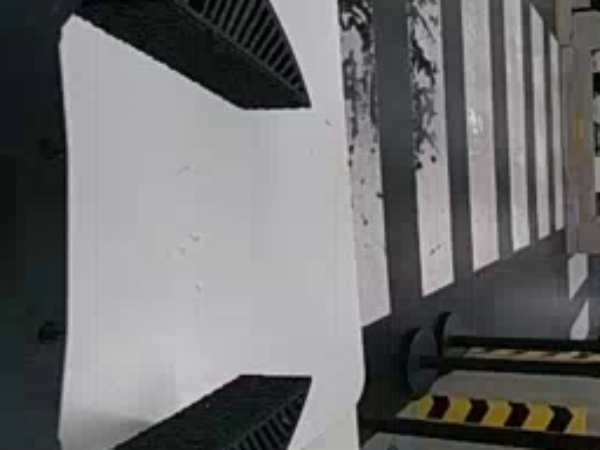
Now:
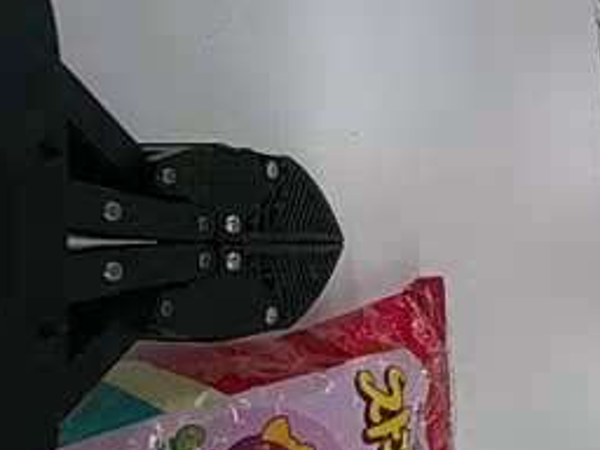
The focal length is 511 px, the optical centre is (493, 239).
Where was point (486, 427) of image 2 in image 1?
[152, 119]
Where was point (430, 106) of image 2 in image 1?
out of view
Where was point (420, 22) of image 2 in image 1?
out of view
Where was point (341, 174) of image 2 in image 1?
out of view
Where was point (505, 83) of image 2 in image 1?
out of view
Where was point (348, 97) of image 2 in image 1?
out of view
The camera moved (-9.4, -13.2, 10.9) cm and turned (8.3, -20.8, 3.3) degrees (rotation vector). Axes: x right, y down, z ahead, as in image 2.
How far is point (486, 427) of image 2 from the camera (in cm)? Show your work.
Same point in image 1: (152, 119)
Lens distortion: small
With the camera's turn undone = (152, 119) rotated by (-8.3, 20.8, -3.3) degrees = (376, 219)
Shift in y = 219 − 427 = -208 px
Pixels from centre = 219 − 239 = -20 px
Depth = (focal length × move down − pixels from centre × move ahead) ÷ shift = (511 × (-13.2) − (-20) × 10.9) ÷ (-208) = (-6745.2 − (-218)) ÷ (-208) = -6527.2 ÷ (-208) = 31.4 cm
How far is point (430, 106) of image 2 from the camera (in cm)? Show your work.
Same point in image 1: out of view, so can't triangulate
Depth by eye ≈ 31.2 cm
